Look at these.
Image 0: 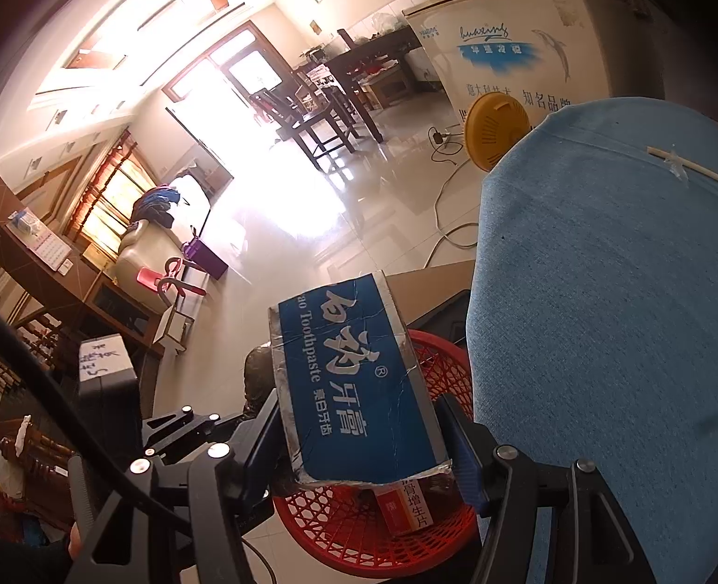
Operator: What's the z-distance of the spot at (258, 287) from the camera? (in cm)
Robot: 165.7 centimetres.
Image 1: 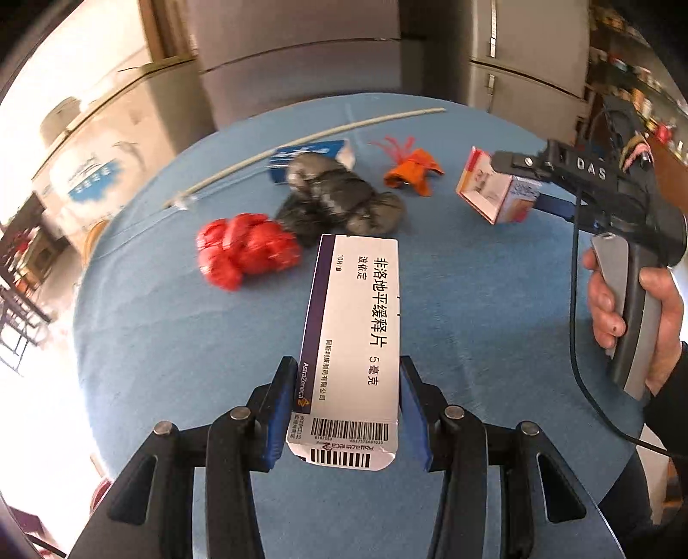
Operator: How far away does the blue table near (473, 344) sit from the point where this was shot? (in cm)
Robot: 16.2 centimetres.
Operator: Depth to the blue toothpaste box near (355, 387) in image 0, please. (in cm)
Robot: 10.0 centimetres.
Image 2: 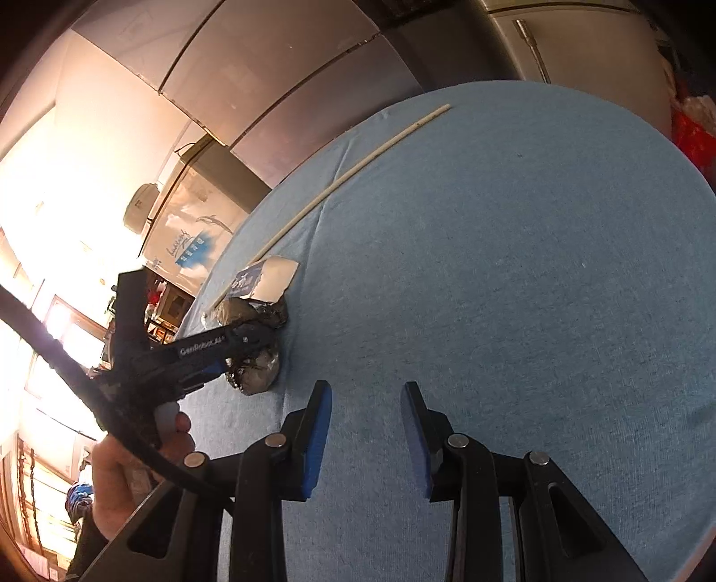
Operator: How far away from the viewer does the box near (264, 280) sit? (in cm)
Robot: 28.1 centimetres.
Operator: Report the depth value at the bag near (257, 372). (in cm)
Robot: 22.3 centimetres.
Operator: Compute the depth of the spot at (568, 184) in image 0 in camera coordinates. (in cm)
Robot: 19.1 centimetres.
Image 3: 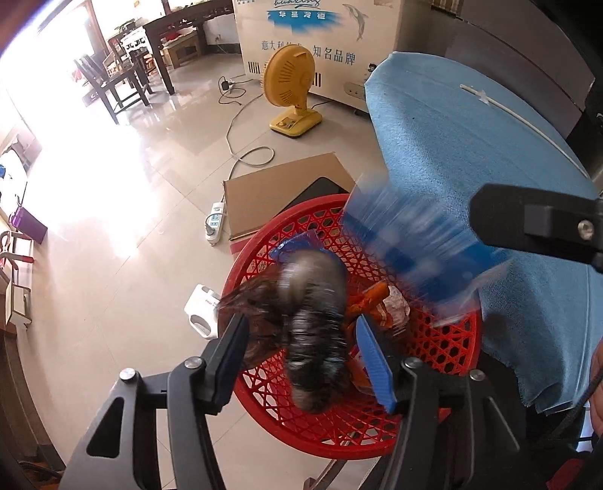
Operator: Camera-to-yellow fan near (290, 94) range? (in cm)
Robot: 84.1 centimetres.
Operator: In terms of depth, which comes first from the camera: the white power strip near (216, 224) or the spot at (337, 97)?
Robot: The white power strip near (216, 224).
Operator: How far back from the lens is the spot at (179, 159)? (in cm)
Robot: 101.0 centimetres.
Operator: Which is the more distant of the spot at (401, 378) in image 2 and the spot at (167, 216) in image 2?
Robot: The spot at (167, 216) in image 2.
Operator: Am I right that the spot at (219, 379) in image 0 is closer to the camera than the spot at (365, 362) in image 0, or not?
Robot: No.
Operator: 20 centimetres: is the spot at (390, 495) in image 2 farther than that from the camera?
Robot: No.
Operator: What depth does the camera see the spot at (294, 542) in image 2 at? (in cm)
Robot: 15.2 centimetres.
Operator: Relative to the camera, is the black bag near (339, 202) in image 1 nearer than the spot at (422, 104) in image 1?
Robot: Yes.
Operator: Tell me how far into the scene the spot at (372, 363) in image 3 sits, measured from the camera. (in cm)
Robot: 8.4 centimetres.
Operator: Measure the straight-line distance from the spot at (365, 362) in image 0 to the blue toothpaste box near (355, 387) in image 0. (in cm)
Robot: 1.1 centimetres.
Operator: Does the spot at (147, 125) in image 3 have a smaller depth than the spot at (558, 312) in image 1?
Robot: No.
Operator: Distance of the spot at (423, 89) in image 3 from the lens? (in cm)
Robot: 17.3 centimetres.
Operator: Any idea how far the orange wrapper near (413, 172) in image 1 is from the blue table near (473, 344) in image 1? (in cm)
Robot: 18.1 centimetres.
